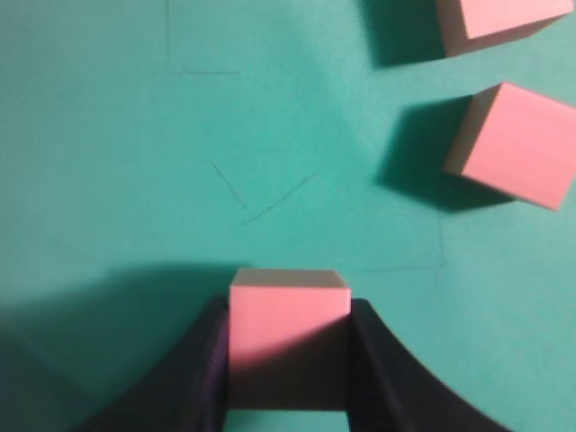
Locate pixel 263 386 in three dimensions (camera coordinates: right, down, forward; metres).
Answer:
(-0.007, 0.046, 0.109)

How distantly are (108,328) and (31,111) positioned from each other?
95mm

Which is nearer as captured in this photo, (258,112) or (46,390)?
(258,112)

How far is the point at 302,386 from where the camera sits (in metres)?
0.109

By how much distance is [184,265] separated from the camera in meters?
0.179

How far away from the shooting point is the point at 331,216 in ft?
0.557

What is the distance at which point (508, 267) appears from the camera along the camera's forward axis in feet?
0.542

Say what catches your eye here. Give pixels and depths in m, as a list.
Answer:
- held cube (288, 310): 0.108 m

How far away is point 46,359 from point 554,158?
0.687ft

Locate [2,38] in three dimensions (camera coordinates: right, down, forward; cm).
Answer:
(-11.6, -6.5, 17.9)

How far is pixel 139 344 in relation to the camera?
18.6 cm

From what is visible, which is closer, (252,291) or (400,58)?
(252,291)

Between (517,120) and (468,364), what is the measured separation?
95 mm

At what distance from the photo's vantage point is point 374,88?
0.163 meters

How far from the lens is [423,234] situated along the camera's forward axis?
0.547ft

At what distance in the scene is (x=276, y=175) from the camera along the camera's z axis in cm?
17.1

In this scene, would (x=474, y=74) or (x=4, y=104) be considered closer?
(x=474, y=74)

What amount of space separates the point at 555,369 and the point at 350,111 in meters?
0.125
